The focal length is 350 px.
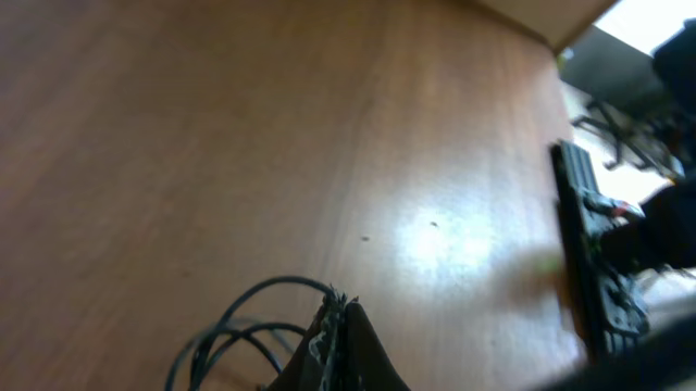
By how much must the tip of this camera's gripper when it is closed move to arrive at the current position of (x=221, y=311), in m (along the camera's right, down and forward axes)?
(-0.104, 0.061, 0.194)

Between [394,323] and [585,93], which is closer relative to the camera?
[394,323]

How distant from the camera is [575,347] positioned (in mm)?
404

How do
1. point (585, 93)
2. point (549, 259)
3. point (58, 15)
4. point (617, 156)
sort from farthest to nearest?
point (585, 93) → point (617, 156) → point (549, 259) → point (58, 15)

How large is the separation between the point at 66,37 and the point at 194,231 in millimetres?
248

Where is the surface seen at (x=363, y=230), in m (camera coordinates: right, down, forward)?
(0.016, 0.037, 0.374)

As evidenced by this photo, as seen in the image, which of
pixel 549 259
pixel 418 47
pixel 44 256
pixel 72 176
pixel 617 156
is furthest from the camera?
pixel 617 156

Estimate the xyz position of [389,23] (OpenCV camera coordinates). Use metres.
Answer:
(0.067, -0.283, 0.576)

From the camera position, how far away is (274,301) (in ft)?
1.012

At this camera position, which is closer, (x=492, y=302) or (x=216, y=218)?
(x=216, y=218)

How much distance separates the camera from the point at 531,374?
36.7cm

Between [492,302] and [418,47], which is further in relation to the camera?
[418,47]

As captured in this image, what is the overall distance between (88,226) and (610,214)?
61.4cm

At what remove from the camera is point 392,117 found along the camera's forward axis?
0.473m

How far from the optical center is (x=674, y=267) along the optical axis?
0.385m

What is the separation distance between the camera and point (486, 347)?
1.191ft

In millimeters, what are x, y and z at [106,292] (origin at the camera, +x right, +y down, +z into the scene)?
(-185, 74, 266)

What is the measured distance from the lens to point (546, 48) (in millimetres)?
751

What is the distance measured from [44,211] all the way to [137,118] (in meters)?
0.114

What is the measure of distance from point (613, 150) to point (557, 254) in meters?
2.518

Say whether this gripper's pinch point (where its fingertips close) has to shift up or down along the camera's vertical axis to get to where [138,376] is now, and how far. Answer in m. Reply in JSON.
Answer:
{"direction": "down", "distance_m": 0.096}

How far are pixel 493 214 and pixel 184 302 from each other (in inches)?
14.51

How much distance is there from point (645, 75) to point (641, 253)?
8.809 ft

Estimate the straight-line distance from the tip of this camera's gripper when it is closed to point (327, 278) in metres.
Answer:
0.245

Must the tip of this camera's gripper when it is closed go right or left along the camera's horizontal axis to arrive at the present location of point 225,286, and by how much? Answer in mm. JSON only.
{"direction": "left", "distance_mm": 104}

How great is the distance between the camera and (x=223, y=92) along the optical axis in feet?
1.288

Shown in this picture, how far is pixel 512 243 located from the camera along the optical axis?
1.457 ft
